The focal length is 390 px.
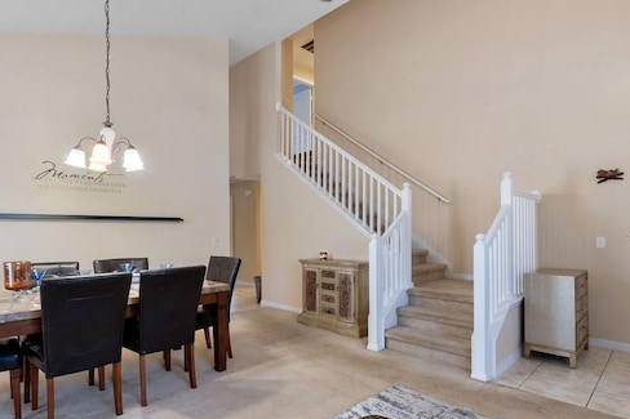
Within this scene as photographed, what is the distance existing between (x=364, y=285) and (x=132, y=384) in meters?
2.74

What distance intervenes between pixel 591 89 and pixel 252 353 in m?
4.51

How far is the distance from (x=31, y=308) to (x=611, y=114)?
216 inches

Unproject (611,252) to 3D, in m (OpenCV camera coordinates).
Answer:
(3.04, 0.46, 4.39)

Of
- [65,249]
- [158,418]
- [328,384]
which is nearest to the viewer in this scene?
[158,418]

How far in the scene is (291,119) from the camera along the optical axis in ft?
20.1

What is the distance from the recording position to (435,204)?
18.6ft

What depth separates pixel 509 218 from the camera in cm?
390

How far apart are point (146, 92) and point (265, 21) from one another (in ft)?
5.85

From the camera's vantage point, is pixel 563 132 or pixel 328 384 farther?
pixel 563 132

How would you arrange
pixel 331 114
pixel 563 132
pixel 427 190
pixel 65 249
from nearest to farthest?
pixel 65 249 < pixel 563 132 < pixel 427 190 < pixel 331 114

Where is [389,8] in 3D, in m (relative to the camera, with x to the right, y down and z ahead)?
(1.08, -3.00, 6.26)

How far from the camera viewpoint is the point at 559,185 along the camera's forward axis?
15.4 ft

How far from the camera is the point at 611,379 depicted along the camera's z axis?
11.4 ft

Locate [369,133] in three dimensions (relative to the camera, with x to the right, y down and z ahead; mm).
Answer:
(831, -1179, 6395)

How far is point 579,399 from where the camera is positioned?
3057mm

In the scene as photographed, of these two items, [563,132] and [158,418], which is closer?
[158,418]

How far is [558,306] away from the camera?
378cm

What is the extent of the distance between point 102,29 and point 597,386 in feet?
18.8

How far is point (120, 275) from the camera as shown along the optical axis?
239 centimetres

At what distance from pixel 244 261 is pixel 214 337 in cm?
523

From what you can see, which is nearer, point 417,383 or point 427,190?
point 417,383

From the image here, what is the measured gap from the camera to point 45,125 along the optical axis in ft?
12.9
